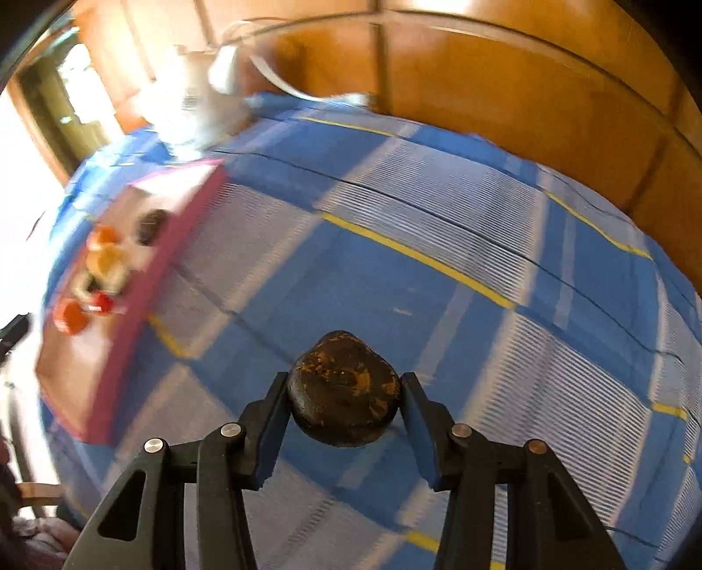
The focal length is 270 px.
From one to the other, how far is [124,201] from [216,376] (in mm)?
324

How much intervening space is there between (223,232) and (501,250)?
0.242 meters

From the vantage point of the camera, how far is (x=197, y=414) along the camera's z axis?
0.496 feet

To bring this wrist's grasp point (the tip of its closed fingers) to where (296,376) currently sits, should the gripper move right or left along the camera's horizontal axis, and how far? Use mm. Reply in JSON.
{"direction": "left", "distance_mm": 21}

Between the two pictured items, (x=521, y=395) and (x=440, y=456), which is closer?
(x=440, y=456)

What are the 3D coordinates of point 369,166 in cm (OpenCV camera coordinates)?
(2.4, -14.3, 24.9)

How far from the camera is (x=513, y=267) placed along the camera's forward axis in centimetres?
17.9

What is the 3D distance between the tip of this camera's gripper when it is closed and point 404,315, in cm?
6.6

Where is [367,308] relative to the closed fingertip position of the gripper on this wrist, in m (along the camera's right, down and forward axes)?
(0.014, -0.035, 0.049)

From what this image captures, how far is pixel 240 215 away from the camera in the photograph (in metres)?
0.233

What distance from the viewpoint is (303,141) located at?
28.6 centimetres

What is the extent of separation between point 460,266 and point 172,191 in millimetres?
344

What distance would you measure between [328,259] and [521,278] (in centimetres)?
15.0

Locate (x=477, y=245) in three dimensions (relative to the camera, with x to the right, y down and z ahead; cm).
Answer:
(10.4, -4.8, 19.2)

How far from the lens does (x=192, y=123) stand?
0.269m

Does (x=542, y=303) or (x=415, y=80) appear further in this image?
(x=415, y=80)

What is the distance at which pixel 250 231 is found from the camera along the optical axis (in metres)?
0.221

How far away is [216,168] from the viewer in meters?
0.237

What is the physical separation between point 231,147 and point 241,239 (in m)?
0.212

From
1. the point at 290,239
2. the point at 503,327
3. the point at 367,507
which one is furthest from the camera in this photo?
the point at 290,239

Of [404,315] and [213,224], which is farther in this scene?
[213,224]

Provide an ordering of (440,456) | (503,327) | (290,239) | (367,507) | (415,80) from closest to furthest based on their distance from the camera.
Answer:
1. (440,456)
2. (367,507)
3. (503,327)
4. (290,239)
5. (415,80)

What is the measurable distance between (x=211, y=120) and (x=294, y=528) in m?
0.456

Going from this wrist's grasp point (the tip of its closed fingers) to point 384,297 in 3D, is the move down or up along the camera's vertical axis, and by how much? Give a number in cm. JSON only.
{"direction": "up", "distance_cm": 4.2}

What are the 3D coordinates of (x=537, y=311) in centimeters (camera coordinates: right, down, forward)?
(14.0, 0.3, 16.0)

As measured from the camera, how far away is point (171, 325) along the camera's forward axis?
184mm

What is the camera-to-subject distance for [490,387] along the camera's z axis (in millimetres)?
144
